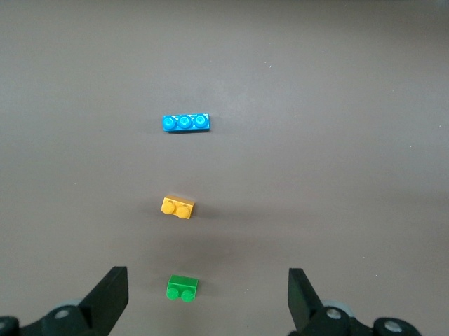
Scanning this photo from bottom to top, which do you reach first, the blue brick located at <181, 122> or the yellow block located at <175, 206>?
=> the yellow block
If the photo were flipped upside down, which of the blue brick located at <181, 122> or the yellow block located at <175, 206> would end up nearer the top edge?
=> the yellow block
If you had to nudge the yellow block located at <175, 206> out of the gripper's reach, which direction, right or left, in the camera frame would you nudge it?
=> left
